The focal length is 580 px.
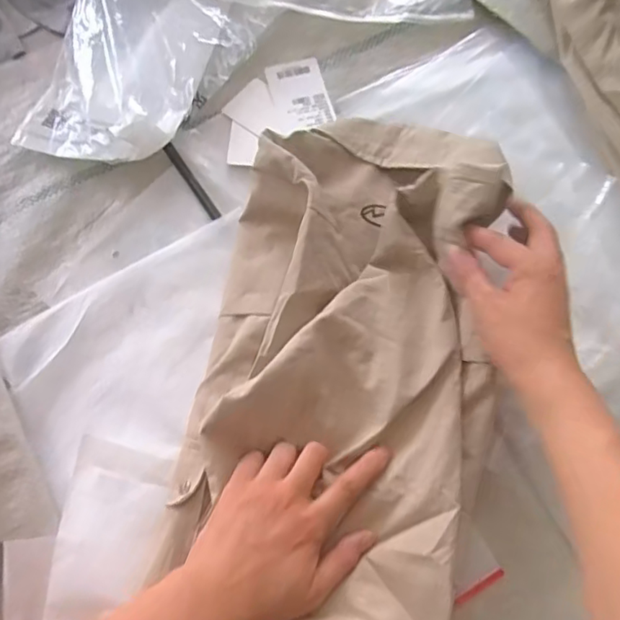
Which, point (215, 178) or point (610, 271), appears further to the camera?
point (215, 178)

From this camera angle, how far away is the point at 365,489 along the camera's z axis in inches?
18.88

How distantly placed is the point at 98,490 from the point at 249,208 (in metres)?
0.303

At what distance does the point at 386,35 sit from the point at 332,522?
54.9cm

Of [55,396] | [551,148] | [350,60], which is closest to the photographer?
[55,396]

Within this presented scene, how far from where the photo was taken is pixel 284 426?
49.8 cm

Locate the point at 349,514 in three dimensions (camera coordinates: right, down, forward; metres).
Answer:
(0.033, 0.170, 0.477)

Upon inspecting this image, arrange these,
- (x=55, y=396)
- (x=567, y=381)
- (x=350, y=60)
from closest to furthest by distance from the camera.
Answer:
(x=567, y=381) < (x=55, y=396) < (x=350, y=60)

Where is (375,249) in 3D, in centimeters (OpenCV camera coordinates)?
(6.5, -6.1, 57.6)

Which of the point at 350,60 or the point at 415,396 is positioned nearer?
the point at 415,396

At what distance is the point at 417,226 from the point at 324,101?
0.211m

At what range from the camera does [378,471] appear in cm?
48.4

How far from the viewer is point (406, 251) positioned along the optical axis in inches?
21.04

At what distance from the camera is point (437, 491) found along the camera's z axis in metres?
0.467

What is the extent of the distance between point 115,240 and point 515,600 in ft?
1.672

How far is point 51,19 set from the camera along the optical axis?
2.306 ft

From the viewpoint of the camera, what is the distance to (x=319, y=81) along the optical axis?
2.181 ft

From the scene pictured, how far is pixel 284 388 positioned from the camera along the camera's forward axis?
1.622 ft

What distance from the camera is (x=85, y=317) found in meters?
0.574

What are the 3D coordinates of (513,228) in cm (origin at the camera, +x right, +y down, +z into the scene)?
(19.3, -7.7, 54.5)

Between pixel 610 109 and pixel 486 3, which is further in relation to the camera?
pixel 486 3

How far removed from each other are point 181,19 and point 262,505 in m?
0.534

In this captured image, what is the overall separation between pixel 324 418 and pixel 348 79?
395 mm
